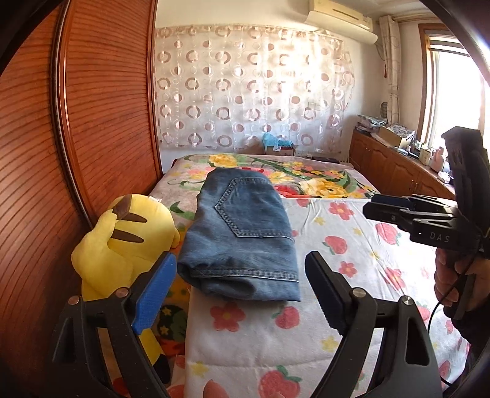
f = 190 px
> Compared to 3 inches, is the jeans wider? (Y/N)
Y
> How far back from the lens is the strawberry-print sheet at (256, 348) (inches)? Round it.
7
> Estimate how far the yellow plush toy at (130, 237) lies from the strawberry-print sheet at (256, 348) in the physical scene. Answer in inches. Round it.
15
